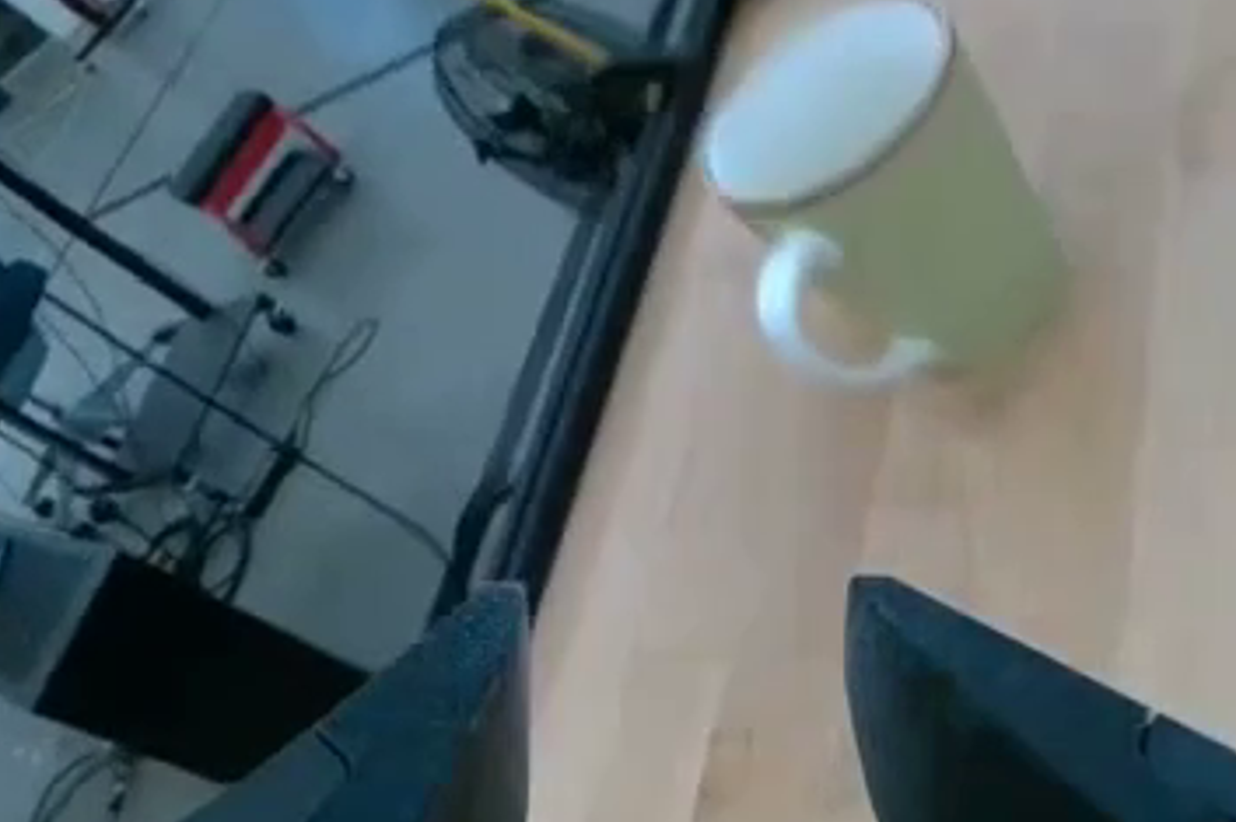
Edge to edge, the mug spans 0.091 m.
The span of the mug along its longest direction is 0.132 m.
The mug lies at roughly 0.348 m from the camera.
